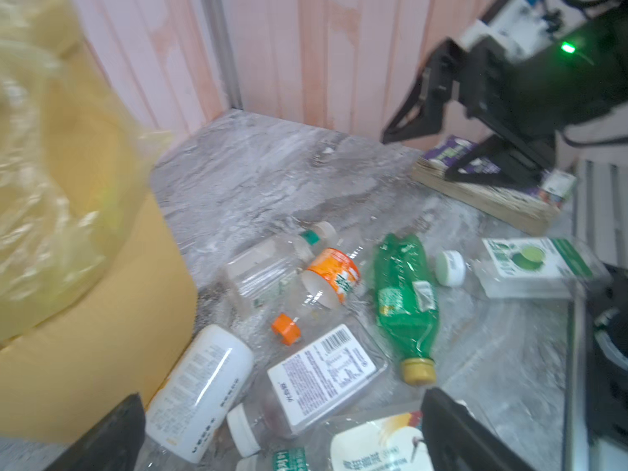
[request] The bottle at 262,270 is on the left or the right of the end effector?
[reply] left
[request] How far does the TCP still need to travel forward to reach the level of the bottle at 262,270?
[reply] Still 21.4 cm.
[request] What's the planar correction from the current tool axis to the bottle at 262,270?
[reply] You'd move 2.6 cm left and 8.4 cm down.
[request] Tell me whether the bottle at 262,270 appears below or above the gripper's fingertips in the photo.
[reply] In the photo, the bottle at 262,270 is above the gripper's fingertips.
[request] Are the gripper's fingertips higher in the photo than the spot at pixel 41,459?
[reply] Yes.
